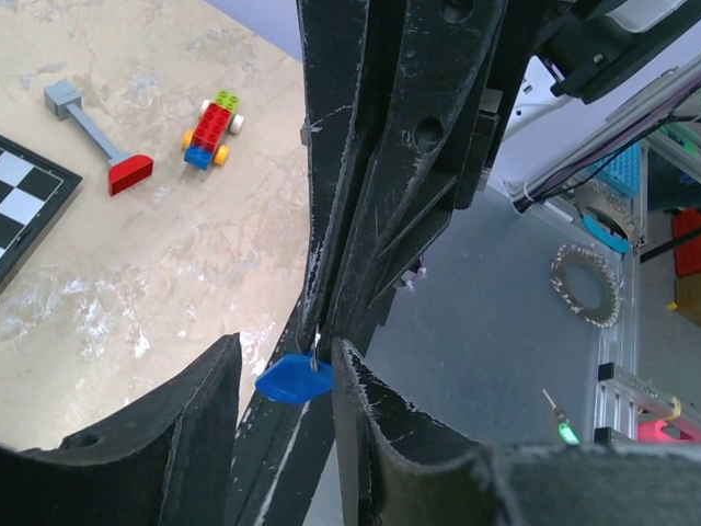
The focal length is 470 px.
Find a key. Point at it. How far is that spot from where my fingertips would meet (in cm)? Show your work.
Where the fingertips would meet: at (285, 344), depth ≈ 14.8 cm
Key: at (292, 379), depth ≈ 16.4 cm
Ahead = object depth - fingertip depth = 16.4 - 14.8 = 1.6 cm
Right of the fingertips ≈ 0.2 cm
Down from the fingertips ≈ 1.5 cm
Distance = sqrt(ahead^2 + right^2 + down^2) = sqrt(1.6^2 + 0.2^2 + 1.5^2) = 2.2 cm
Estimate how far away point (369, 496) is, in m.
0.079
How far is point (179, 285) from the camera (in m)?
0.581
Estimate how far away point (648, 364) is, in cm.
210.2
